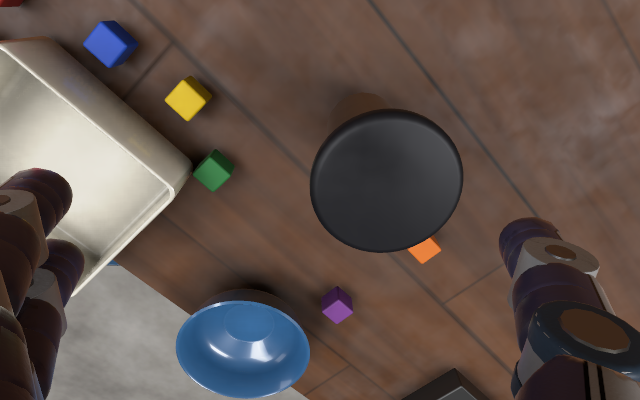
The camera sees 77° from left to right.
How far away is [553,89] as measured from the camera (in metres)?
0.309

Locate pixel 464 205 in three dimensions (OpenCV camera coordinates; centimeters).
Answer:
(12.6, 0.5, 35.2)

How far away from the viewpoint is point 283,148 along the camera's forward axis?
32.6 cm

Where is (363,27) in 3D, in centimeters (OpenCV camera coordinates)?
(3.1, -12.3, 28.7)

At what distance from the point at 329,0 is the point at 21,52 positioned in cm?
19.8

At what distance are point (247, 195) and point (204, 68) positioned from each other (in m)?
0.107

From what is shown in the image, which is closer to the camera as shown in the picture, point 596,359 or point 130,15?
point 596,359

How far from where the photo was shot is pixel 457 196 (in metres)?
0.198

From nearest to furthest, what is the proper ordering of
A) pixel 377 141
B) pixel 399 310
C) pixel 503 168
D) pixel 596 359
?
1. pixel 596 359
2. pixel 377 141
3. pixel 503 168
4. pixel 399 310

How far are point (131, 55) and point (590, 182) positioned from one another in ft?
1.256

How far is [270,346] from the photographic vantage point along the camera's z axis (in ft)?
1.329

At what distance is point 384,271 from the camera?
381 millimetres

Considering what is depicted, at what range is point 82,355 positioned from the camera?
5.147 ft

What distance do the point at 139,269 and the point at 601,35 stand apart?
1.390ft

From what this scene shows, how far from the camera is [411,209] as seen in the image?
0.659 ft

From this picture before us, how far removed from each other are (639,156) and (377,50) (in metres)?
0.239

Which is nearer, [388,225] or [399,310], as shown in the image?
[388,225]

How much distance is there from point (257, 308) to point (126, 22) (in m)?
0.264

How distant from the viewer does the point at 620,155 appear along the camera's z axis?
334 millimetres

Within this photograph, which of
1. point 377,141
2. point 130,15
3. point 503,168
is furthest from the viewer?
point 503,168

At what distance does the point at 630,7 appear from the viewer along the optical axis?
0.285 m

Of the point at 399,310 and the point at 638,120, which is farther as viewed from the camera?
the point at 399,310

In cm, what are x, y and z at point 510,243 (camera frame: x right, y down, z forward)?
(5.8, 1.3, 12.3)
